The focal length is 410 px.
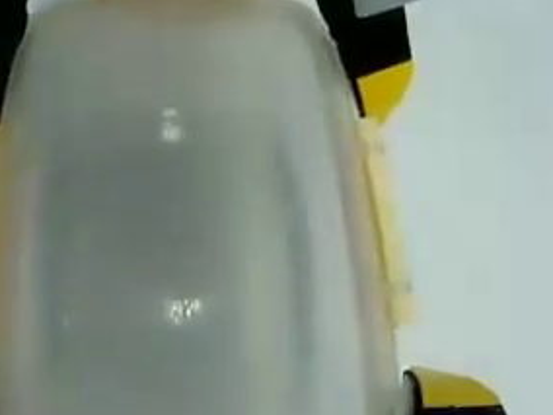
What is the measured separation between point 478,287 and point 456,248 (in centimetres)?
2.6

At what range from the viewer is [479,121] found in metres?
0.250

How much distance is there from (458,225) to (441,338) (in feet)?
0.206

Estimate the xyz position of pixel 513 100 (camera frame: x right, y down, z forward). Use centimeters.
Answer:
(18.4, -7.5, 27.0)

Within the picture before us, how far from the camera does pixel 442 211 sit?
0.218 meters

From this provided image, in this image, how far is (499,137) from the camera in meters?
0.251

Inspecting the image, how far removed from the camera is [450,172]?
22.8 centimetres

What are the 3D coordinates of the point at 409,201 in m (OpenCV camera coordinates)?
(0.072, -0.002, 0.215)

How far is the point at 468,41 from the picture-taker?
10.96 inches

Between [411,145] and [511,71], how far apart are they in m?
0.146

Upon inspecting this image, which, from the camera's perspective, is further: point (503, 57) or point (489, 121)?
point (503, 57)

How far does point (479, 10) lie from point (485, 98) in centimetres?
10.6

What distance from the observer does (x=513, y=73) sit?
282 mm

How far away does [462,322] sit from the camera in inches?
7.89

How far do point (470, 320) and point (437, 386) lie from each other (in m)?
0.123

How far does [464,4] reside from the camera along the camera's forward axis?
0.297m

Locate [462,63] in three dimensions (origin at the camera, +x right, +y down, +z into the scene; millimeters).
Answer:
(140, -99, 266)

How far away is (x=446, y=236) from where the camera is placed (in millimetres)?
214
